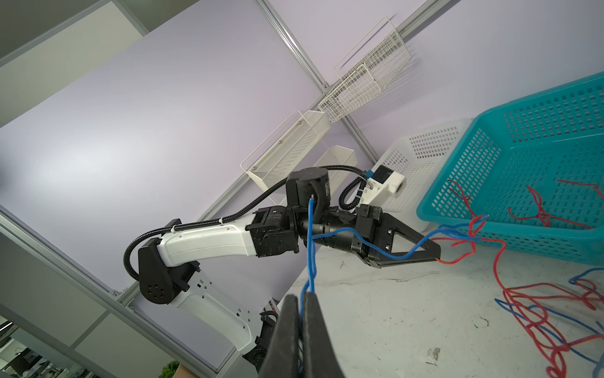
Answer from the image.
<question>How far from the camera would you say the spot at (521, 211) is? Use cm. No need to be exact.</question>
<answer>41 centimeters</answer>
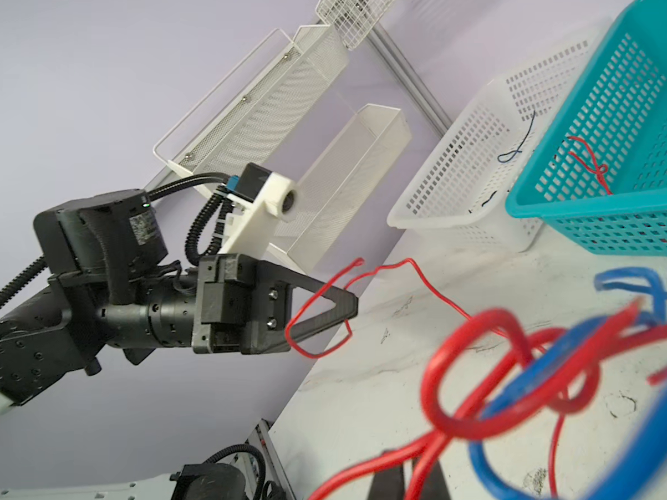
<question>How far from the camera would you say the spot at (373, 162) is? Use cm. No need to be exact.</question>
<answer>66 centimeters</answer>
